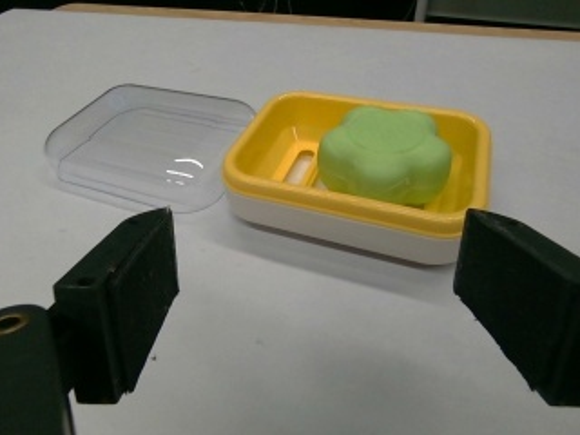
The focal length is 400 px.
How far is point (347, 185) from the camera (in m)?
0.193
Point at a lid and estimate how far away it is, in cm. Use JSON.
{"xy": [135, 151], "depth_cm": 27.9}
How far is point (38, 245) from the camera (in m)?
0.223
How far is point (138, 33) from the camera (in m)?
0.433
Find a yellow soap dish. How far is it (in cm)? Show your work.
Location: (278, 196)
Endpoints: (233, 145), (489, 196)
Size in the image = √((489 − 233)² + (196 − 145)²) = 261 px
Physical size ≈ 12.8 cm
Distance = focal length × physical size ÷ size in the image = 400 × 12.8 ÷ 261 = 19.6 cm
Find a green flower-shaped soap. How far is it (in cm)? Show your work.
Location: (383, 153)
Endpoints: (320, 149), (450, 161)
Size in the image = √((450 − 320)² + (161 − 149)²) = 131 px
Physical size ≈ 6.1 cm
Distance = focal length × physical size ÷ size in the image = 400 × 6.1 ÷ 131 = 18.6 cm
